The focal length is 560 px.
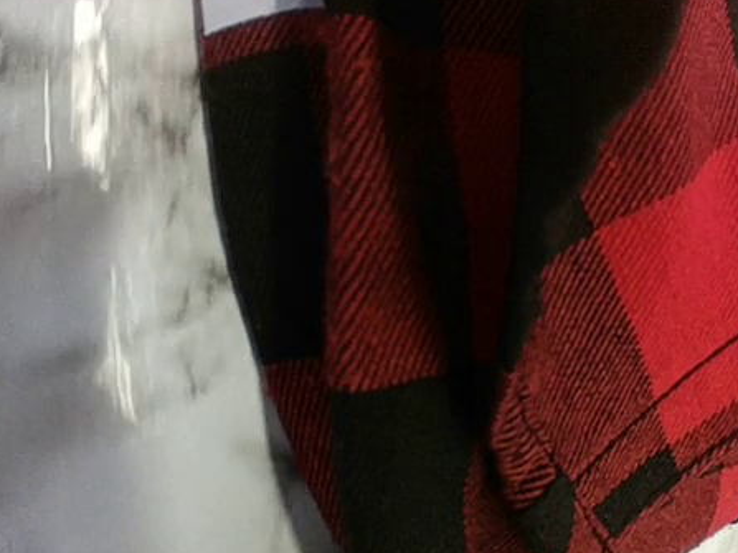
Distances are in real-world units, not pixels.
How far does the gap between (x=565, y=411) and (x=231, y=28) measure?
69 millimetres

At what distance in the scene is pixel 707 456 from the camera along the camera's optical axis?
3.11 inches

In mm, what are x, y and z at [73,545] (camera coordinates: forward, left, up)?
(61, 40, -34)

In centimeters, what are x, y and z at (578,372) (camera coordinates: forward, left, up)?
(7.1, -2.9, -1.3)

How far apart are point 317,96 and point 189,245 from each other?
0.025 m

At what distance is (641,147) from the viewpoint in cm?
6.4

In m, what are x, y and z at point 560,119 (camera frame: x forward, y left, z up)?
(0.066, -0.024, 0.020)

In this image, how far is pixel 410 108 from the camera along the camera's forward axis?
0.233 ft

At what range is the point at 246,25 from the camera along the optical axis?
0.069 m

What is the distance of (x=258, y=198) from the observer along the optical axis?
0.071 m

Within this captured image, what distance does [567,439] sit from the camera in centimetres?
7.4

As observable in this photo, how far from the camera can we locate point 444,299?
2.93 inches

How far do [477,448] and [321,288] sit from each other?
0.033 metres

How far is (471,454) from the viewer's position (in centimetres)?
7.8

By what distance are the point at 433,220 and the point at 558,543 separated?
0.055m

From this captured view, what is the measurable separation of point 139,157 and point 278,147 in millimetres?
18

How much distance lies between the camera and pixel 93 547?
6.2 cm
